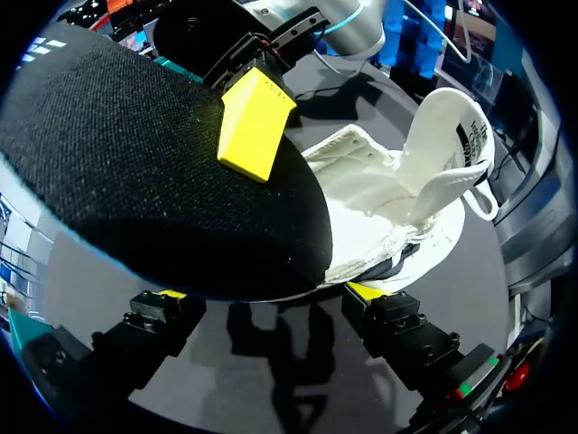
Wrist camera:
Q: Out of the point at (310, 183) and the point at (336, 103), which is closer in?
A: the point at (310, 183)
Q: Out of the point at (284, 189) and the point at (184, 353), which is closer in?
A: the point at (284, 189)
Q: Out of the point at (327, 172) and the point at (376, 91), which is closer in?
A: the point at (327, 172)
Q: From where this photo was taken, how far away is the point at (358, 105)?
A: 13.3 in
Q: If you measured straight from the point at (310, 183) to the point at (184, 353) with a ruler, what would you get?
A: 7.9 in
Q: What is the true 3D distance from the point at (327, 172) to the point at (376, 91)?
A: 17.8 in
